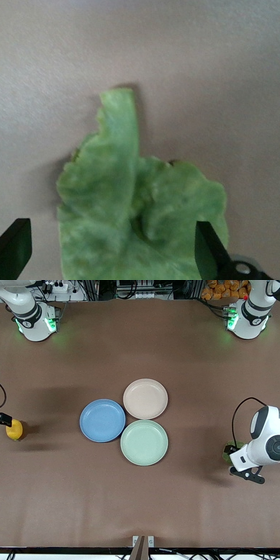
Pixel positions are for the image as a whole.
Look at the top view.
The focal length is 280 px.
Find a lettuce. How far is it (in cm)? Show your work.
Position in the image: (132, 216)
Edge pixels: (58, 193), (225, 193)
Size in pixels = 225 - 58 = 167 px
True size ~ 9.3 cm
Depth = focal length * true size / size in pixels = 280 * 9.3 / 167 = 15.6 cm
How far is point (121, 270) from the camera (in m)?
0.173
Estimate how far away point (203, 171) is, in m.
0.162
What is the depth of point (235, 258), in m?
0.175
